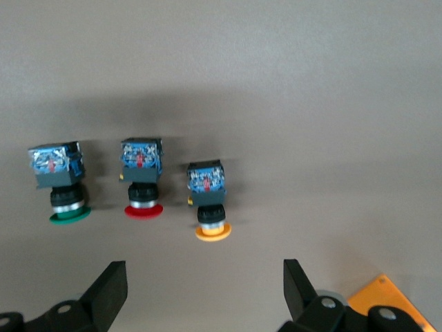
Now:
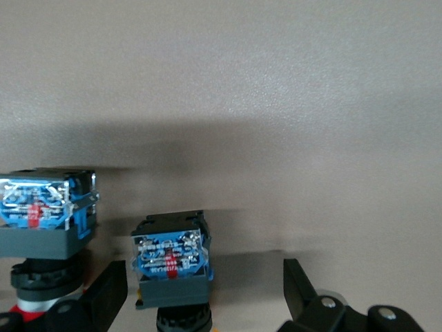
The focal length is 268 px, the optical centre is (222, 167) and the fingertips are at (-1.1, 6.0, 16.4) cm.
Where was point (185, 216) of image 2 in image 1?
[211, 162]
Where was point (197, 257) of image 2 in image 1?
[219, 181]
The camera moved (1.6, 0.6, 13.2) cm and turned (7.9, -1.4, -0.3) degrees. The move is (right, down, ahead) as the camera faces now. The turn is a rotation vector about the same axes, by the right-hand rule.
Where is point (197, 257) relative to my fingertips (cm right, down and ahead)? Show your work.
Same point in image 1: (219, 181)
Lens distortion: small
Corrected for the turn = (219, 181) rotated by (-7.9, 1.4, 0.3) degrees = (225, 219)
Disparity in y = 219 - 257 = -38 px
Pixels from centre = 219 - 167 = 52 px
Depth = (focal length * move down - pixels from centre * move ahead) / disparity = (268 * 0.6 - 52 * 13.2) / (-38) = (160.8 - 686.4) / (-38) = -525.6 / (-38) = 13.8 cm
Right of the camera = (x - centre x) * depth / focal length = (197 - 222) * 13.8 / 268 = -1.3 cm
Down from the camera = (y - centre y) * depth / focal length = (257 - 167) * 13.8 / 268 = 4.6 cm
From the fingertips = (right, down, depth) - fingertips = (-1.3, 4.6, 13.8) - (-1.1, 6.0, 16.4) = (-0.2, -1.4, -2.6) cm
Between the fingers? maybe
